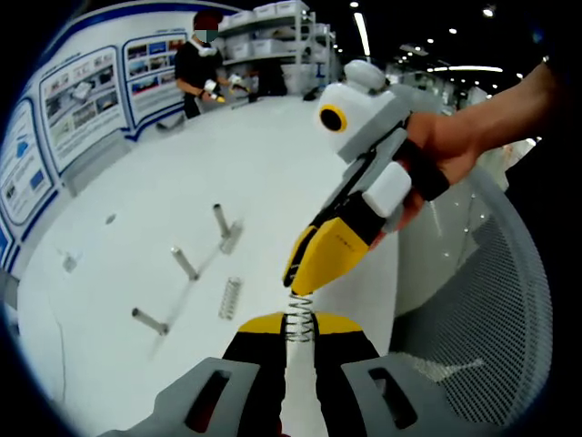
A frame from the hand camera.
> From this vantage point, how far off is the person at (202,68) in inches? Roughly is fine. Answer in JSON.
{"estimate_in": 36}
